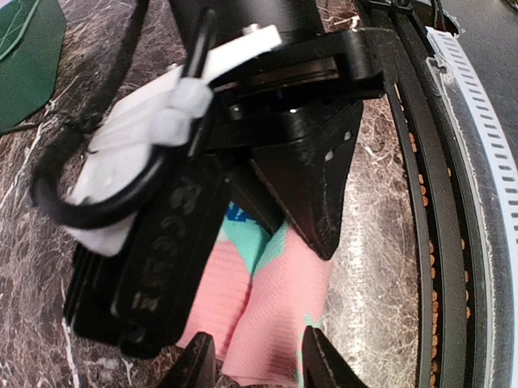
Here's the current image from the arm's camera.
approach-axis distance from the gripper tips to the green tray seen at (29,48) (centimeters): 16.0
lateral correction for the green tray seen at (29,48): left
